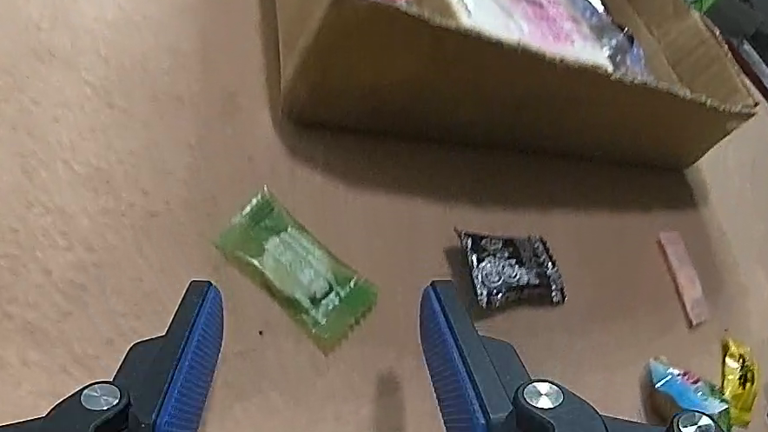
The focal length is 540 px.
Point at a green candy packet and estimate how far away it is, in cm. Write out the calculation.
Location: (300, 265)
Opposite edges: (236, 214), (356, 324)
Span in pixels = √((356 - 236)² + (324 - 214)²) = 163 px
True span ≈ 4.8 cm
Distance from the camera = focal length · true span / span in pixels = 540 · 4.8 / 163 = 15.9 cm
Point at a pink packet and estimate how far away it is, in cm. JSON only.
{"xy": [684, 286], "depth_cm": 20.6}
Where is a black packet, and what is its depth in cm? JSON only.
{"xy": [510, 270], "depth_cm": 16.9}
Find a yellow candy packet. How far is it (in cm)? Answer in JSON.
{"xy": [741, 365], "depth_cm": 18.1}
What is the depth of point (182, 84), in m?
0.181
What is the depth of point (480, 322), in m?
0.165
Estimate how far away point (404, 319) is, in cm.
15.6
